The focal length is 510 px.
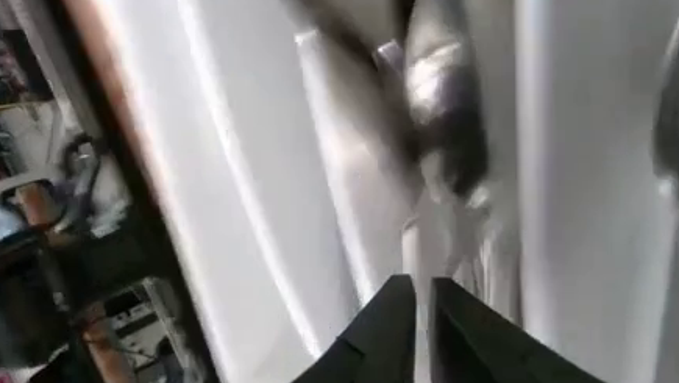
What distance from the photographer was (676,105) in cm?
7.8

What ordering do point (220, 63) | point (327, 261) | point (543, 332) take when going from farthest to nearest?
point (327, 261) → point (220, 63) → point (543, 332)

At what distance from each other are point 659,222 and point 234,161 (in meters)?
0.136

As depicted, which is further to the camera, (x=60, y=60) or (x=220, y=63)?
(x=60, y=60)

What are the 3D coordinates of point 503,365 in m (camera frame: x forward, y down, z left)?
(0.063, 0.022, -0.021)

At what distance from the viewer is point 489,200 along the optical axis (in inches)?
4.34

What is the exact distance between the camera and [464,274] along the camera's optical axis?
0.423ft

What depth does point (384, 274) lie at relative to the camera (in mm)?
149

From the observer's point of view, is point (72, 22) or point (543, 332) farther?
point (72, 22)

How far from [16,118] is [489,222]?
4.204 metres

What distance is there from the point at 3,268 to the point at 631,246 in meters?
0.413

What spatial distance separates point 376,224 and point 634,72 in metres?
0.079

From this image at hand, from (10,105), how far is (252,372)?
13.261 ft

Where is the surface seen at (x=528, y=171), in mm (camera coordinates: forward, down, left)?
(85, -3, -32)

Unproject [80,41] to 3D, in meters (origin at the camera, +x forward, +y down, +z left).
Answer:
(0.435, -0.122, 0.211)

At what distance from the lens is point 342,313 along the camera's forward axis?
22.1 cm

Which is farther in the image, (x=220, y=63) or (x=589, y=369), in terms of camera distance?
(x=220, y=63)

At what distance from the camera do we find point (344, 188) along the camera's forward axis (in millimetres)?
136

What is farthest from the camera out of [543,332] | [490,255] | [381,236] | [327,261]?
[327,261]

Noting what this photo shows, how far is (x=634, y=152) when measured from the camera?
0.083 metres

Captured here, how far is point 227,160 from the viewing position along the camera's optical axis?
0.241m

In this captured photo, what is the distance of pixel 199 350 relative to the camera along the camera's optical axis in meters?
0.433

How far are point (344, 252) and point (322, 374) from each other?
14.6 cm
